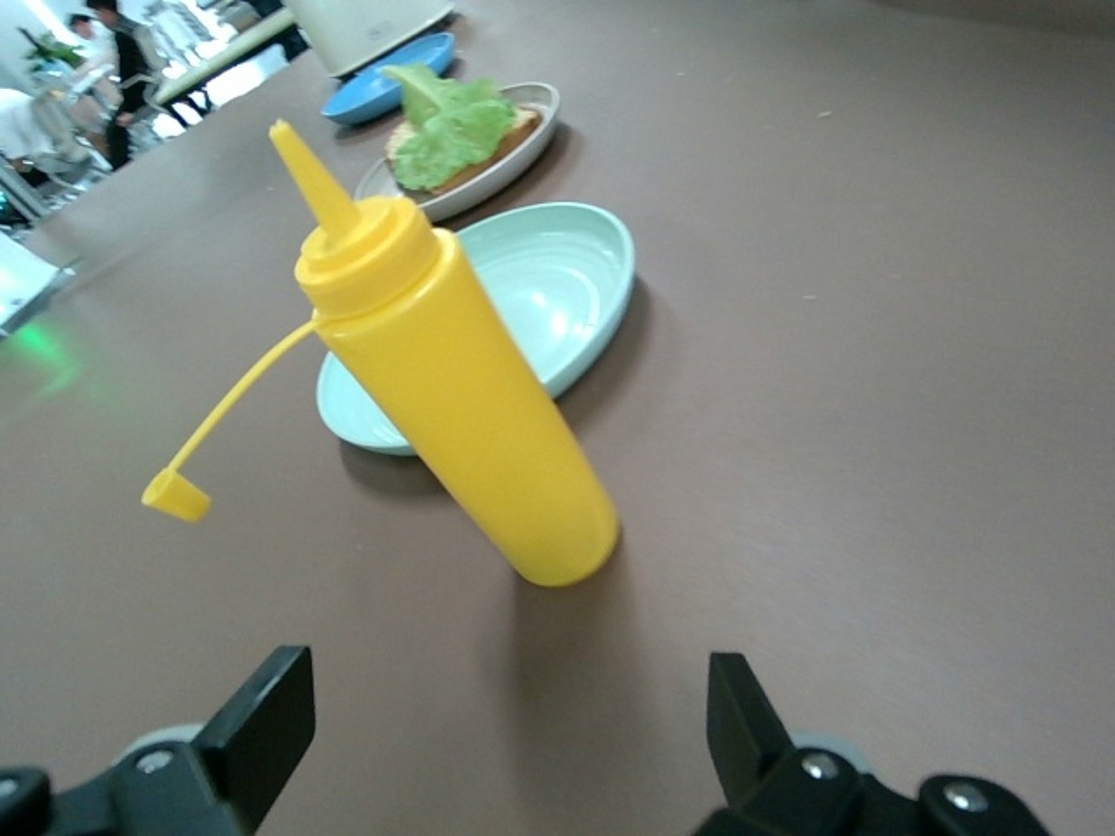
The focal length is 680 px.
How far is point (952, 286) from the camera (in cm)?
28.2
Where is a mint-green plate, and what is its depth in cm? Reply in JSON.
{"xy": [554, 262], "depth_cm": 41.3}
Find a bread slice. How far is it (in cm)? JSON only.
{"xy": [528, 117], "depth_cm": 56.2}
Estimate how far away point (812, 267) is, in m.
0.326
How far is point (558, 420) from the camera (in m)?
0.225
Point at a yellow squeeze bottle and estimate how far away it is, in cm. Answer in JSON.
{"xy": [405, 314], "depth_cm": 17.4}
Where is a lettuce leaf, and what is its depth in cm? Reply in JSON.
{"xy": [462, 121], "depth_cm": 55.2}
